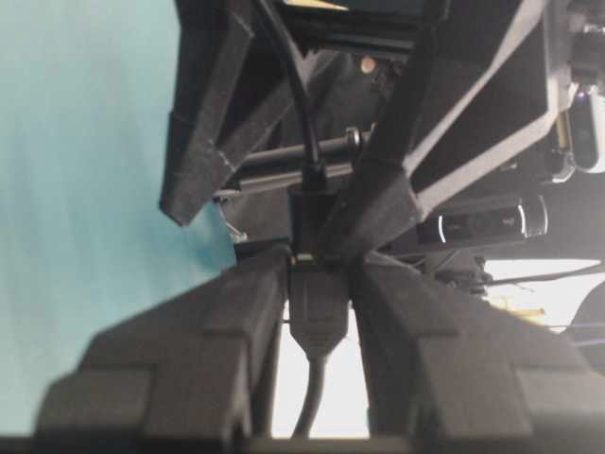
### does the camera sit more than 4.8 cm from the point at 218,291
yes

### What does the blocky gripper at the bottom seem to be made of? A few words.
Black plastic, it seems.

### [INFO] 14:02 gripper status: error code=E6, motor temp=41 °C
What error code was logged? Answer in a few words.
Error code E6

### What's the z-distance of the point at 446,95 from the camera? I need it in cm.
11.5 cm

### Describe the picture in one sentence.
A close-up wrist view shows dark gripper fingers around a black cable and connector, with robot hardware and a blue-green surface behind.

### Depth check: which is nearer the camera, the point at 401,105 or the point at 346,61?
the point at 401,105

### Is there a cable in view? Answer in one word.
Yes

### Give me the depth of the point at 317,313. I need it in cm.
15.8 cm

